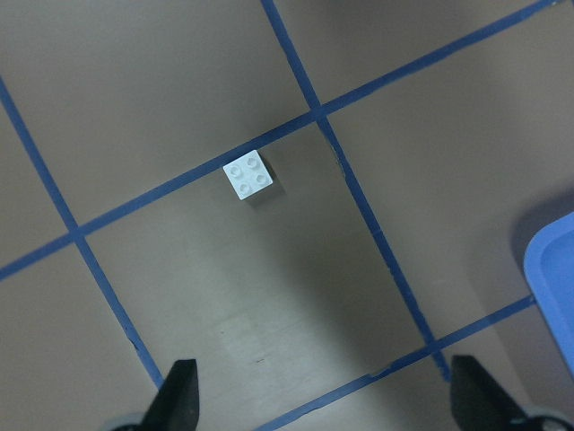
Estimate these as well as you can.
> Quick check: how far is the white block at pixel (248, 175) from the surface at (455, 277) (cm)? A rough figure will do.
About 21 cm
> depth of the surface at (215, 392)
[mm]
About 393 mm
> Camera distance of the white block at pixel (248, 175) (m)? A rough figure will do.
About 0.36 m
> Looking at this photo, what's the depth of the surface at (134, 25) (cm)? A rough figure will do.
About 36 cm
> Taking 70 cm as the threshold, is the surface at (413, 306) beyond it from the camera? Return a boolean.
False
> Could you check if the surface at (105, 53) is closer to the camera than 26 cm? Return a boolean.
False
